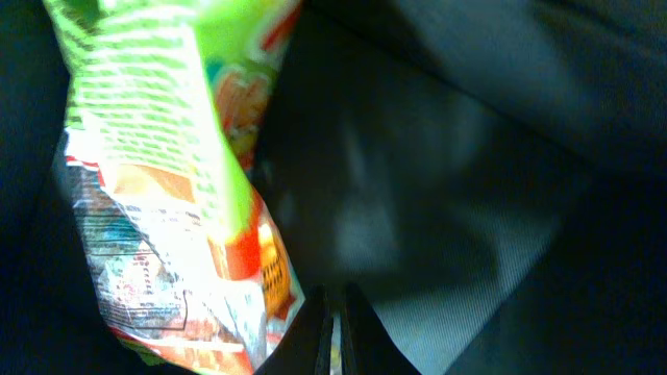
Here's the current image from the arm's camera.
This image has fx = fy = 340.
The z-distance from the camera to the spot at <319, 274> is 5 inches.
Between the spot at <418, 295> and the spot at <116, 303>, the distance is 4 inches.
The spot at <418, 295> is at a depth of 5 inches.
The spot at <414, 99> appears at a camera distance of 4 inches.
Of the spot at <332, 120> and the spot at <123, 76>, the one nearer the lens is the spot at <123, 76>.
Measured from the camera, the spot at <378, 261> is 5 inches away.
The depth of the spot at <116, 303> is 4 inches.
